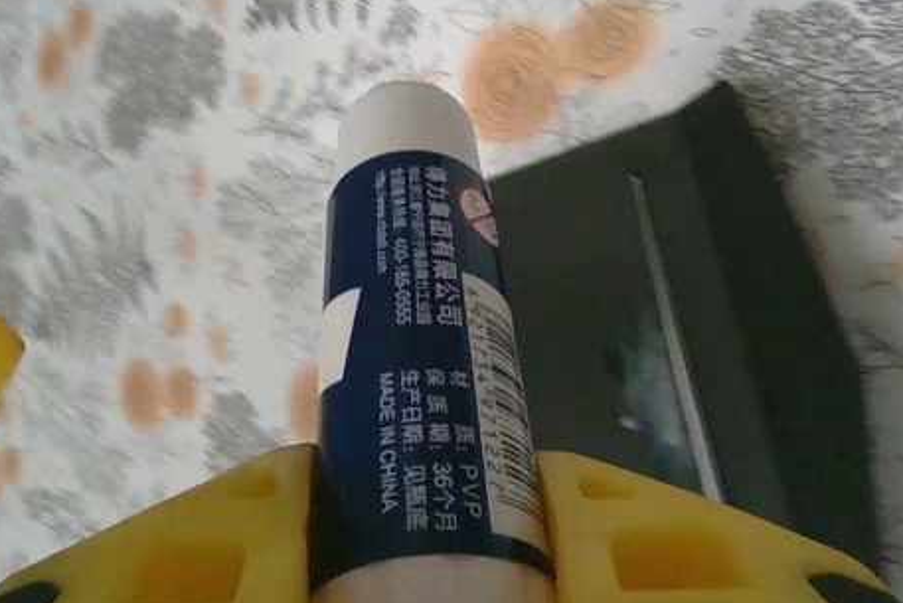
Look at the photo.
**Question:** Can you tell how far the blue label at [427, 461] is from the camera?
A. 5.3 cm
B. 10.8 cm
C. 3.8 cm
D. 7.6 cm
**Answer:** D

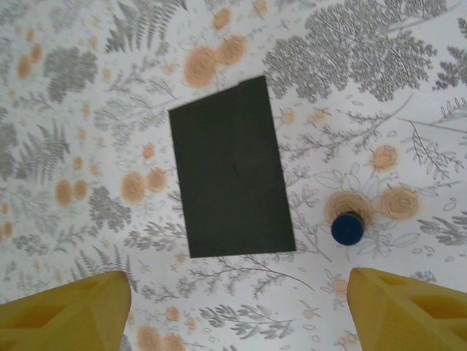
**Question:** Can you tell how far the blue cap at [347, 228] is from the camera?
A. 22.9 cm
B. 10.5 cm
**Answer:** A

